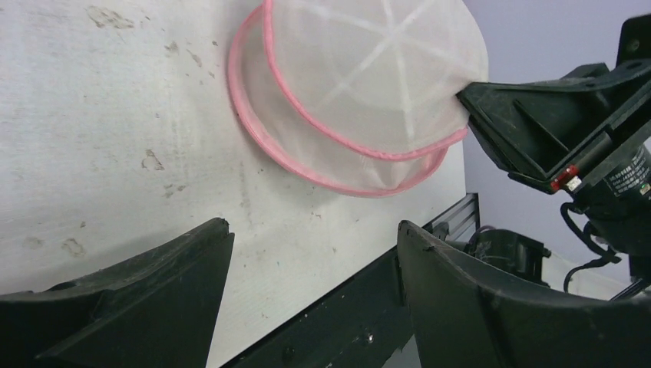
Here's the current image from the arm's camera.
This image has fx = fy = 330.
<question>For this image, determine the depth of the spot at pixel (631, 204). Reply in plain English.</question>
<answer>About 23.7 cm.</answer>
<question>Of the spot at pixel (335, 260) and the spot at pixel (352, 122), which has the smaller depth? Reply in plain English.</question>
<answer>The spot at pixel (352, 122) is the nearer one.</answer>
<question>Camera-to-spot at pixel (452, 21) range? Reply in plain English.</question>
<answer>About 21.4 cm.</answer>
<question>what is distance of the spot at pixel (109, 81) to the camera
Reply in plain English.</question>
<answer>Maybe 17.8 cm.</answer>
